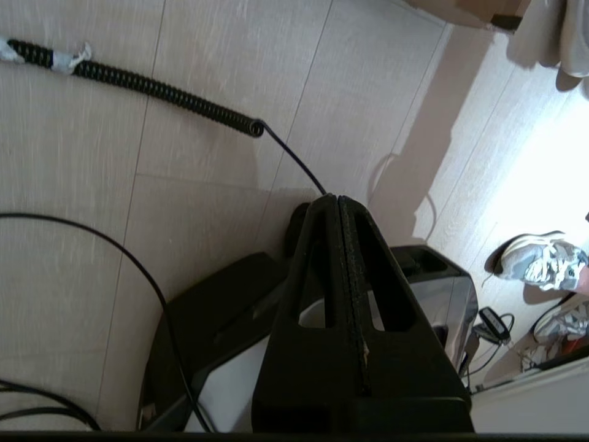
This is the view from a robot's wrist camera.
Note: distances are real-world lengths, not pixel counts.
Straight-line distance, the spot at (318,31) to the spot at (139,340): 56.9 cm.
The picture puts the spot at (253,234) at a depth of 67.4 cm.
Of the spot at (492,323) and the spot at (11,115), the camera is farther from the spot at (492,323).
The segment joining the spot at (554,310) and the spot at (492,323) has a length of 88.2 cm.
